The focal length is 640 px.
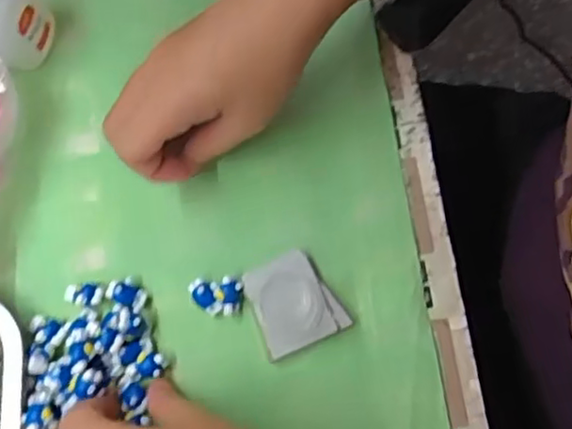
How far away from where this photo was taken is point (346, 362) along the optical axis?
355 millimetres

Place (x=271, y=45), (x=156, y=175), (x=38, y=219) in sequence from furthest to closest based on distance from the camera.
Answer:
(x=38, y=219) → (x=156, y=175) → (x=271, y=45)

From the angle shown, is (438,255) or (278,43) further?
(438,255)

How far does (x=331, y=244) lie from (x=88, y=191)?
0.148 meters

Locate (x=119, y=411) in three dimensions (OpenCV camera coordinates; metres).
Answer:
(-0.088, 0.104, 0.335)

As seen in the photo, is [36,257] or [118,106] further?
[36,257]

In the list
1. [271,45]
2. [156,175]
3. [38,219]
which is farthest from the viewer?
[38,219]

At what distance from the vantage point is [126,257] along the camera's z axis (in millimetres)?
368

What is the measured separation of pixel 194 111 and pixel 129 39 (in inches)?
4.75

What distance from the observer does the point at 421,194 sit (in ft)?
1.221

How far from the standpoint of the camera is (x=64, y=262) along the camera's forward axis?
0.372 metres

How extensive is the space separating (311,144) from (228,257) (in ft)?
0.271

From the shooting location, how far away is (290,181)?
0.371 m

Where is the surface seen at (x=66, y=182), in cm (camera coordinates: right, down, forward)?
(-13.3, -1.9, 38.3)

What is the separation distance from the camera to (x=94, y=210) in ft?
1.236

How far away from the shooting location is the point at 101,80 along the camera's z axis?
15.64 inches

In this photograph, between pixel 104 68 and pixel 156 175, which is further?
pixel 104 68

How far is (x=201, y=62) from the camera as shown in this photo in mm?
315

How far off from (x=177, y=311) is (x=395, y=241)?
0.131 m

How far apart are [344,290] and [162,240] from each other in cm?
10.9

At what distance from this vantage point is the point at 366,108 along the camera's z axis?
0.384m

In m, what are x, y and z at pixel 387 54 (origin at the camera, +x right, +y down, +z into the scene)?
(0.062, -0.099, 0.392)

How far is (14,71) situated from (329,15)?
206 millimetres
